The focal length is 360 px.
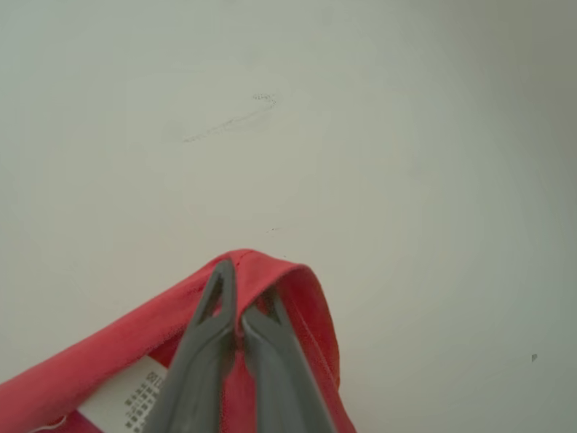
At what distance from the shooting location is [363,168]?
0.326 m

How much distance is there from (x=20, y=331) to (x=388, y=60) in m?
0.388

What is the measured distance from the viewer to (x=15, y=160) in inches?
12.18

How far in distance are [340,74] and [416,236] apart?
15.5cm

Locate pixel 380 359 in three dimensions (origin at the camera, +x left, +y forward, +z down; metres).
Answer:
(-0.081, 0.311, 0.126)

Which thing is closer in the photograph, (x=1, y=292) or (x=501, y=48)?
(x=1, y=292)

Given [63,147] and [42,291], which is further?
[63,147]

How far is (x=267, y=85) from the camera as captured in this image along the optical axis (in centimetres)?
33.3

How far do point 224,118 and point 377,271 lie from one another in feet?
0.626

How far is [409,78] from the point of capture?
33.4 centimetres

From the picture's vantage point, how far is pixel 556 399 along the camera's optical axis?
0.308 m

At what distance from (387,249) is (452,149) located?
0.102m

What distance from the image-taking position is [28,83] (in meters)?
0.325

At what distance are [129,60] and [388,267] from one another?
11.74 inches

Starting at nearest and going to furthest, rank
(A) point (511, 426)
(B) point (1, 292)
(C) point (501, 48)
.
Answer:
1. (B) point (1, 292)
2. (A) point (511, 426)
3. (C) point (501, 48)

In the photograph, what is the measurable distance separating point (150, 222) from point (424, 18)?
11.60 inches

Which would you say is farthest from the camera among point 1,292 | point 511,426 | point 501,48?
point 501,48

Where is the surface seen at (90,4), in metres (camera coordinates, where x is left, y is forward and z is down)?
(0.180, 0.330, -0.193)

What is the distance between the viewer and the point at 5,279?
275mm

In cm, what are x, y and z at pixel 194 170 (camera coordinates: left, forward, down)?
(8.5, 32.4, -4.1)

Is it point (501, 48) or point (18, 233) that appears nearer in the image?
point (18, 233)

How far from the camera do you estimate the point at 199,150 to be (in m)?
0.326

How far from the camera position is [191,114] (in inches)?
12.98
